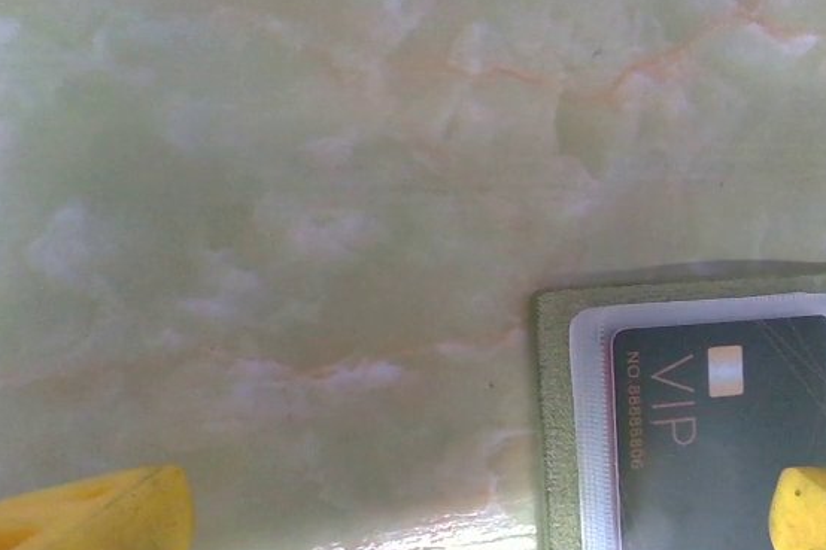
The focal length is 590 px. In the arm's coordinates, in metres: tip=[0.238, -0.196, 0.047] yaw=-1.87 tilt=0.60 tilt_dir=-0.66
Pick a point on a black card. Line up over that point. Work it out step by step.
Black card: at (722, 404)
Spot straight below the gripper: (443, 418)
Offset right in the image ≈ 0.062 m
Offset up in the image ≈ 0.003 m
Image right, in the arm's axes = (cos(yaw), sin(yaw)) = (cos(-1.87), sin(-1.87)) = (-0.295, -0.956)
Image up, in the arm's axes = (-sin(yaw), cos(yaw)) = (0.956, -0.295)
Move = offset right * image right + offset up * image up = 0.062 * (-0.295, -0.956) + 0.003 * (0.956, -0.295) = (-0.015, -0.060) m
New position = tip + move = (0.238, -0.196) + (-0.015, -0.060) = (0.223, -0.256) m
Distance to move = sqrt((-0.015)^2 + (-0.060)^2) = 0.062 m
Already lined up (within 0.02 m)? 0.062 >= 0.02, so no
